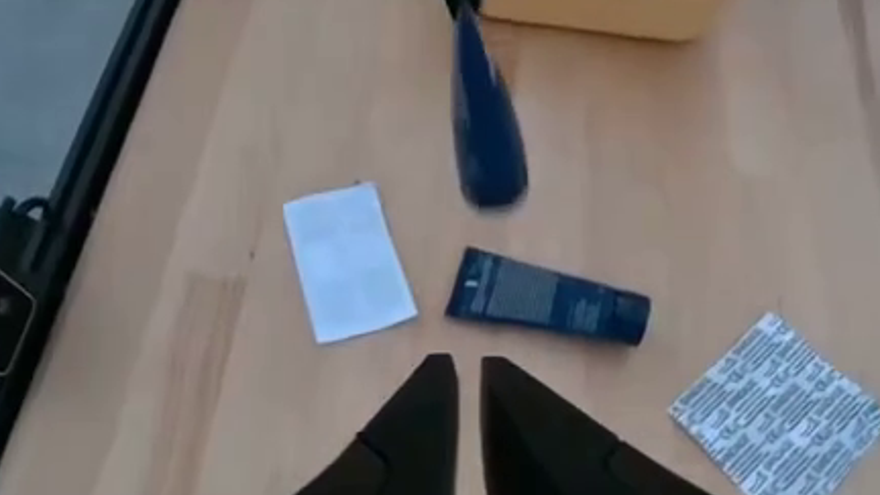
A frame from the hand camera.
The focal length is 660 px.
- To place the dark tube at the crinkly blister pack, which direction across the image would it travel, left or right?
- right
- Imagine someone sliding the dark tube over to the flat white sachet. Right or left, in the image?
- left
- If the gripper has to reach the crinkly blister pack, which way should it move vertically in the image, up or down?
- down
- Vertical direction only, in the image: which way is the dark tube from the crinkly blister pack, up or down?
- up
